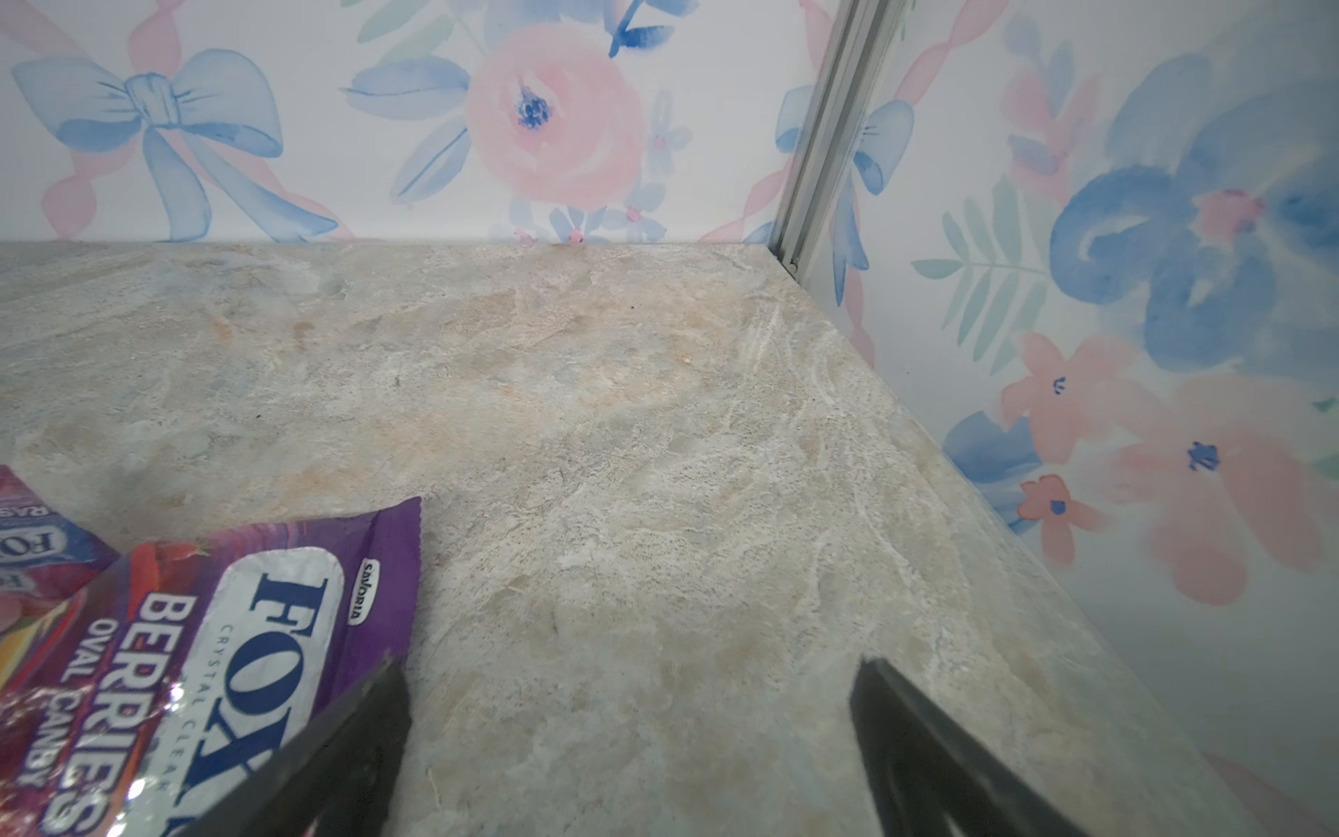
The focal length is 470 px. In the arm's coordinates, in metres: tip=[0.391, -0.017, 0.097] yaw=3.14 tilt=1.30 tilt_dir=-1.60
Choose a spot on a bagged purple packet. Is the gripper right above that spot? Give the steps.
Bagged purple packet: pixel (188, 660)
Where the gripper would land: (601, 791)
Offset right in the picture ≈ -0.118 m
Offset up in the picture ≈ 0.019 m
Picture right, in the arm's axes = (cos(yaw), sin(yaw)) = (cos(3.14), sin(3.14)) = (-1.000, 0.002)
Picture up, in the arm's axes = (-sin(yaw), cos(yaw)) = (-0.002, -1.000)
Move = offset right · picture right + offset up · picture up = -0.118 · (-1.000, 0.002) + 0.019 · (-0.002, -1.000) = (0.118, -0.019) m
Goal = tip + move = (0.391, -0.017) + (0.118, -0.019) = (0.509, -0.036) m
Length of the move = √(0.118² + (-0.019)²) = 0.120 m
Lined up (within 0.02 m)? 0.120 ≥ 0.02, so no
